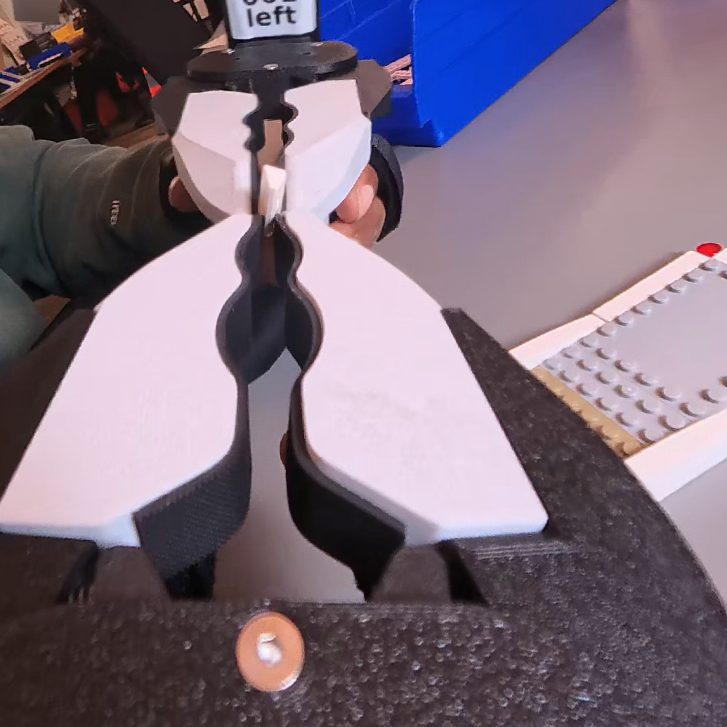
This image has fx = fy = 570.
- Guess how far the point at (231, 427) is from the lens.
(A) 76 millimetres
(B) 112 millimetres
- A
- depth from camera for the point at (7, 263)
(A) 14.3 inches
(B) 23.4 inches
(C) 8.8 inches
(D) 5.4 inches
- A
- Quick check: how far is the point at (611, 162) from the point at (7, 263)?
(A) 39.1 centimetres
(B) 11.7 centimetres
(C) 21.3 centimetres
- A
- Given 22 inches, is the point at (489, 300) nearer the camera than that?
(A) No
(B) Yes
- B
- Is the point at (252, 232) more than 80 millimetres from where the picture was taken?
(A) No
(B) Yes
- B
